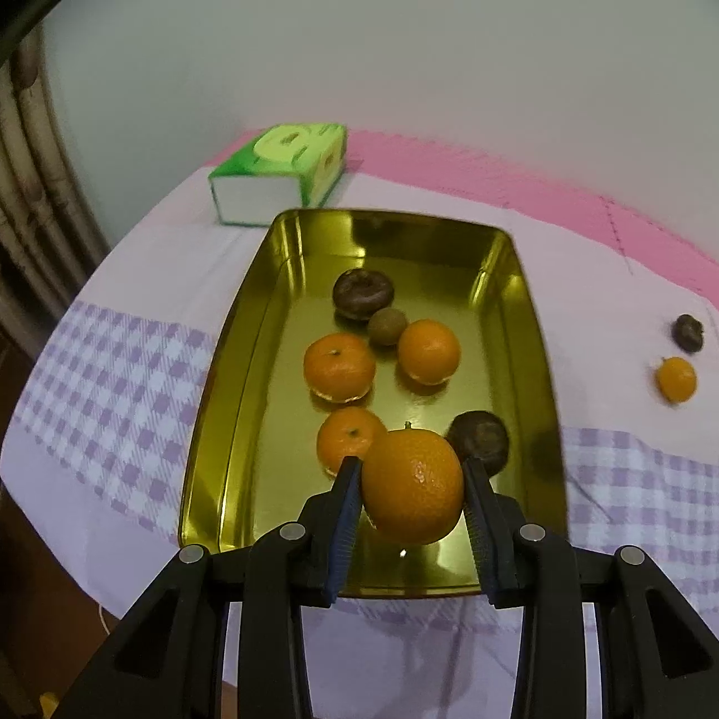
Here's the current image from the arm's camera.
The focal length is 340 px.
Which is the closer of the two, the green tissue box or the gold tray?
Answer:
gold tray
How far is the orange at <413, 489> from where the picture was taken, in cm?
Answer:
9.5
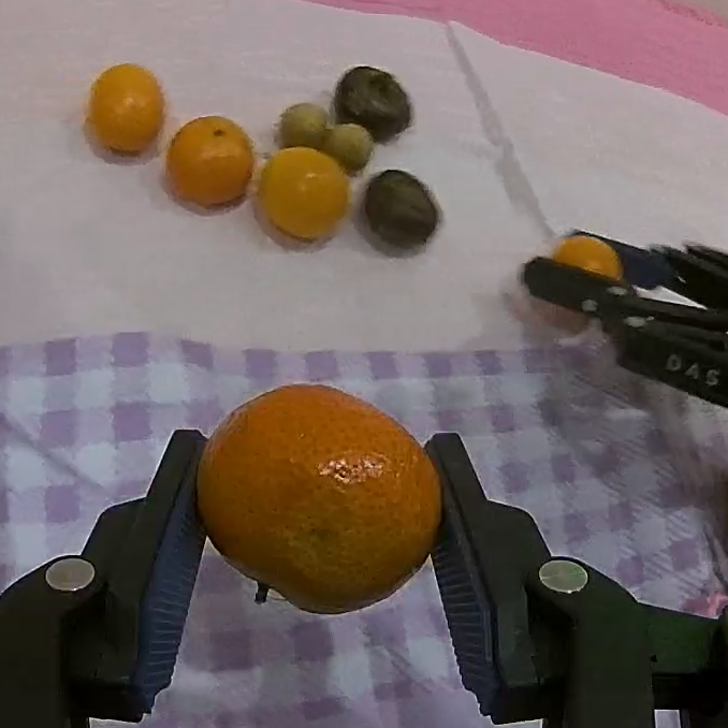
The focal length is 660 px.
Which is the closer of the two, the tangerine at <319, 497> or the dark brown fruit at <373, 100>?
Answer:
tangerine
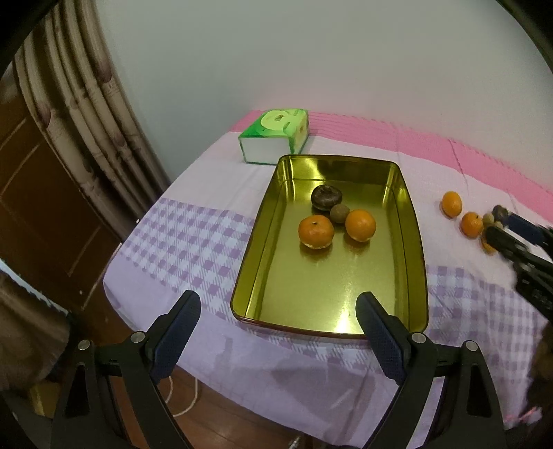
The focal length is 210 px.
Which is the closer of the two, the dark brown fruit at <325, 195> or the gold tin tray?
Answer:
gold tin tray
